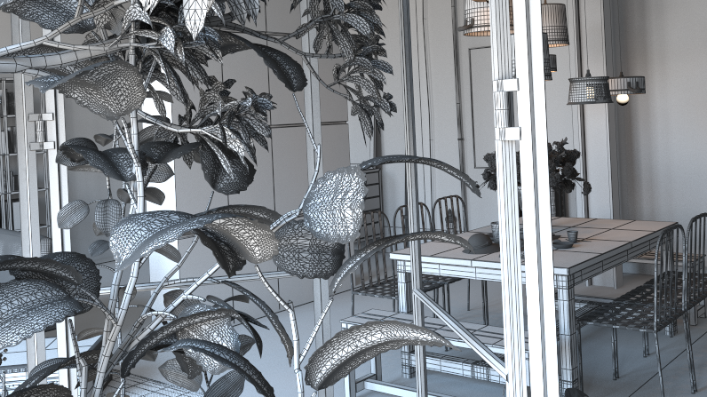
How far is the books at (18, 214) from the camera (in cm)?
882.6
